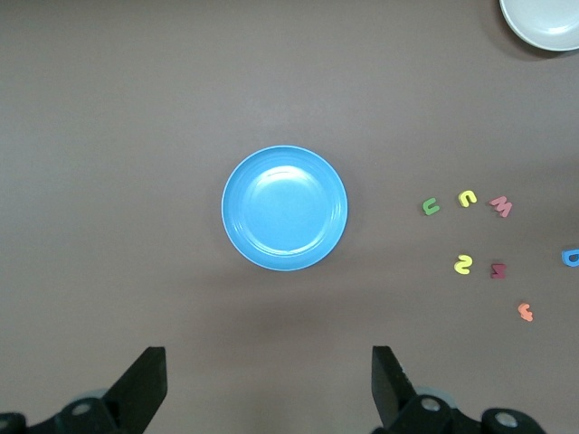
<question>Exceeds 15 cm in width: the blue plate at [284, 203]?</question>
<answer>yep</answer>
